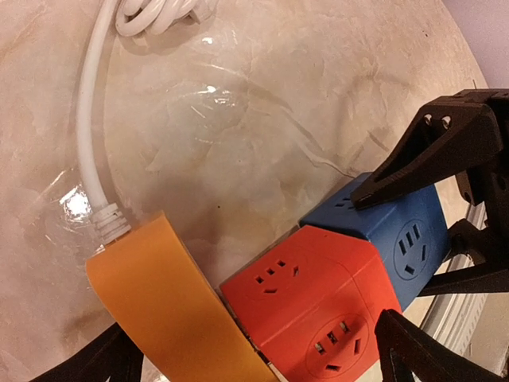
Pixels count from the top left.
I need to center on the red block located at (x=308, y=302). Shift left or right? For the red block located at (x=308, y=302), it's right.
